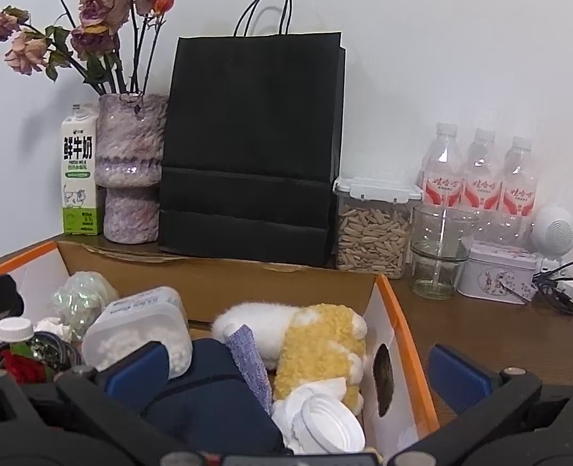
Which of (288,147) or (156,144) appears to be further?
(156,144)

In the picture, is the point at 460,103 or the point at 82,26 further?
the point at 460,103

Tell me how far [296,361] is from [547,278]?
478mm

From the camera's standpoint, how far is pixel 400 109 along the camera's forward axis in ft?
1.940

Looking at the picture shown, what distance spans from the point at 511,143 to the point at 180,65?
527 mm

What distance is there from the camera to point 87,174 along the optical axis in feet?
2.076

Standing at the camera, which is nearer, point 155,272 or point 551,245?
point 155,272

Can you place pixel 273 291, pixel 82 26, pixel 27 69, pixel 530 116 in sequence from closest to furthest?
1. pixel 273 291
2. pixel 82 26
3. pixel 27 69
4. pixel 530 116

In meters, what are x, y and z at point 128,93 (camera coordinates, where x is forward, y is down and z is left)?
(0.564, -0.221, 0.248)

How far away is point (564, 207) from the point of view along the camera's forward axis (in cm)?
55.5

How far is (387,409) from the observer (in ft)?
0.696

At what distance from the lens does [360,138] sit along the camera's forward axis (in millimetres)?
616

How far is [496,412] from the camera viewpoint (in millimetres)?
66

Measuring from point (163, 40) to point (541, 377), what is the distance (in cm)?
75.9

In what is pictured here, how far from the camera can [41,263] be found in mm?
338

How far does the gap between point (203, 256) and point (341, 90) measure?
31.1 centimetres

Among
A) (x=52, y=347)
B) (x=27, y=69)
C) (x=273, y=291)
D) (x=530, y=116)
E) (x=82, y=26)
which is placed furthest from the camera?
(x=530, y=116)

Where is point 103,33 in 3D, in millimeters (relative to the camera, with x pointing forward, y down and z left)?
(467, -282, 257)

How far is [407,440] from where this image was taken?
164 millimetres

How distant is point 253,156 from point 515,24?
0.485 metres

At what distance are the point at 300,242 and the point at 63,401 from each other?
18.84 inches

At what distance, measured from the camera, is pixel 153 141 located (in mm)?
589

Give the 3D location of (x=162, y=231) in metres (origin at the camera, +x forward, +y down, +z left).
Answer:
(0.596, -0.003, 0.191)
